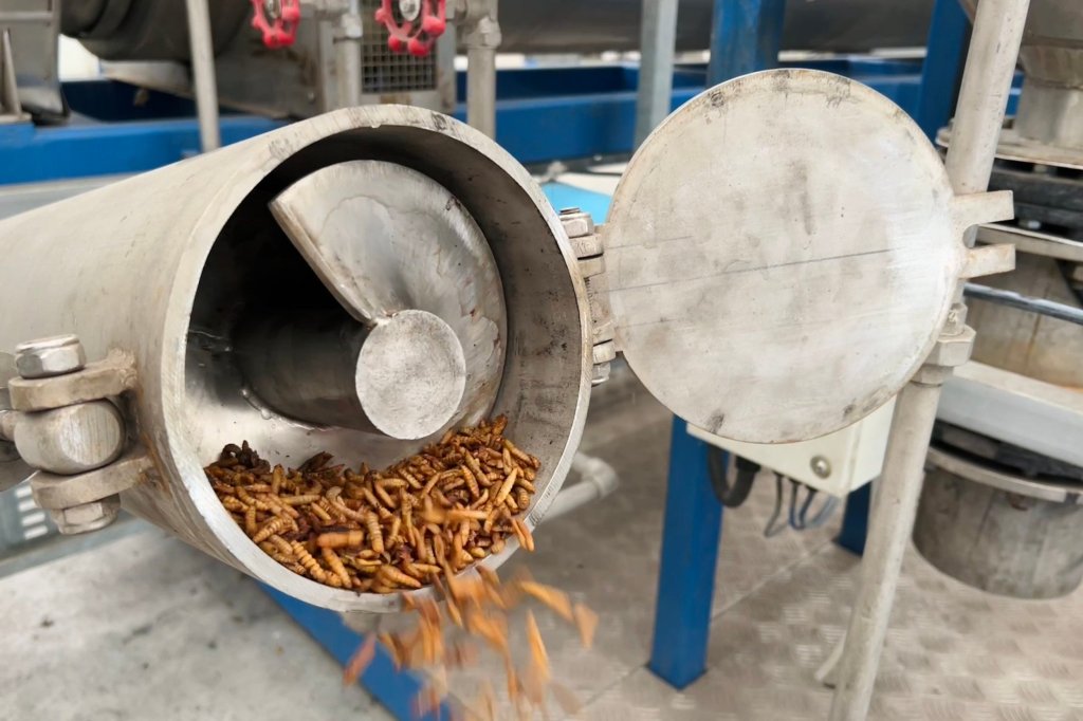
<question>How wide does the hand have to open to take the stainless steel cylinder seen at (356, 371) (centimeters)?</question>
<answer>5.2 centimeters</answer>
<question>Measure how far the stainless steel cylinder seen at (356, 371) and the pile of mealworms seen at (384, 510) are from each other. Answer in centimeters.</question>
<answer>9.0 centimeters</answer>
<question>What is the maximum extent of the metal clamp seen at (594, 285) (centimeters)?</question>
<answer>9.5 centimeters</answer>
